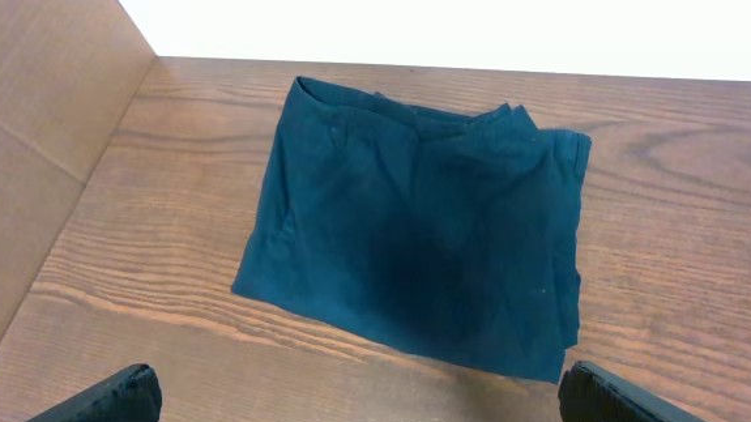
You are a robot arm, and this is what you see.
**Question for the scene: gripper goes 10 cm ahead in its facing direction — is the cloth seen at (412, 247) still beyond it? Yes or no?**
yes

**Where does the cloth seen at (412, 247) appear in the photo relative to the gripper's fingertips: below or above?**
The cloth seen at (412, 247) appears above the gripper's fingertips in the photo.

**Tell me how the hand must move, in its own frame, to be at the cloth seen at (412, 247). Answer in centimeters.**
Shift 4.5 cm right, 10.3 cm down and 26.3 cm forward.

